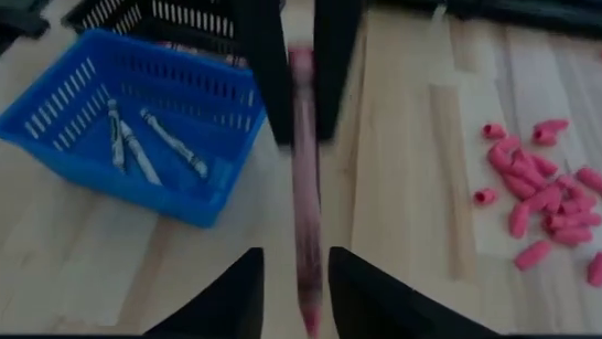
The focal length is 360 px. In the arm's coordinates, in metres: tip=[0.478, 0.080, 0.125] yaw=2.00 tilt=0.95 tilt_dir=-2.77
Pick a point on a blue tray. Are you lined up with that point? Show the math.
Blue tray: at (201, 97)
Spot straight below the gripper: (299, 259)
Error right in the image: about -0.055 m
Error up in the image: about 0.178 m
Image right, in the arm's axes = (cos(yaw), sin(yaw)) = (cos(2.00), sin(2.00)) = (-0.416, 0.909)
Image up, in the arm's axes = (-sin(yaw), cos(yaw)) = (-0.909, -0.416)
Move = error right * image right + error up * image up = -0.055 * (-0.416, 0.909) + 0.178 * (-0.909, -0.416) = (-0.139, -0.124) m
Goal = tip + move = (0.478, 0.080) + (-0.139, -0.124) = (0.339, -0.044) m
Length of the move = sqrt((-0.139)^2 + (-0.124)^2) = 0.186 m
Lined up (within 0.02 m)? 0.186 >= 0.02, so no
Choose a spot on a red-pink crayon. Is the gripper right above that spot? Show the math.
Red-pink crayon: at (534, 253)
Spot straight below the gripper: (299, 259)
Error right in the image: about 0.193 m
Error up in the image: about 0.064 m
Image right, in the arm's axes = (cos(yaw), sin(yaw)) = (cos(2.00), sin(2.00)) = (-0.416, 0.909)
Image up, in the arm's axes = (-sin(yaw), cos(yaw)) = (-0.909, -0.416)
Move = error right * image right + error up * image up = 0.193 * (-0.416, 0.909) + 0.064 * (-0.909, -0.416) = (-0.138, 0.149) m
Goal = tip + move = (0.478, 0.080) + (-0.138, 0.149) = (0.340, 0.229) m
Length of the move = sqrt((-0.138)^2 + 0.149^2) = 0.203 m
Lined up (within 0.02 m)? 0.203 >= 0.02, so no
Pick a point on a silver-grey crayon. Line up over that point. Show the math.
Silver-grey crayon: at (174, 142)
Spot straight below the gripper: (299, 259)
Error right in the image: about -0.073 m
Error up in the image: about 0.146 m
Image right, in the arm's axes = (cos(yaw), sin(yaw)) = (cos(2.00), sin(2.00)) = (-0.416, 0.909)
Image up, in the arm's axes = (-sin(yaw), cos(yaw)) = (-0.909, -0.416)
Move = error right * image right + error up * image up = -0.073 * (-0.416, 0.909) + 0.146 * (-0.909, -0.416) = (-0.102, -0.127) m
Goal = tip + move = (0.478, 0.080) + (-0.102, -0.127) = (0.376, -0.047) m
Length of the move = sqrt((-0.102)^2 + (-0.127)^2) = 0.163 m
Lined up before the move (within 0.02 m)? 0.163 >= 0.02, so no
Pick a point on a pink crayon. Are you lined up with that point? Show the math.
Pink crayon: at (588, 176)
Spot straight below the gripper: (299, 259)
Error right in the image: about 0.270 m
Error up in the image: about 0.137 m
Image right, in the arm's axes = (cos(yaw), sin(yaw)) = (cos(2.00), sin(2.00)) = (-0.416, 0.909)
Image up, in the arm's axes = (-sin(yaw), cos(yaw)) = (-0.909, -0.416)
Move = error right * image right + error up * image up = 0.270 * (-0.416, 0.909) + 0.137 * (-0.909, -0.416) = (-0.237, 0.188) m
Goal = tip + move = (0.478, 0.080) + (-0.237, 0.188) = (0.241, 0.268) m
Length of the move = sqrt((-0.237)^2 + 0.188^2) = 0.303 m
Lined up (within 0.02 m)? 0.303 >= 0.02, so no
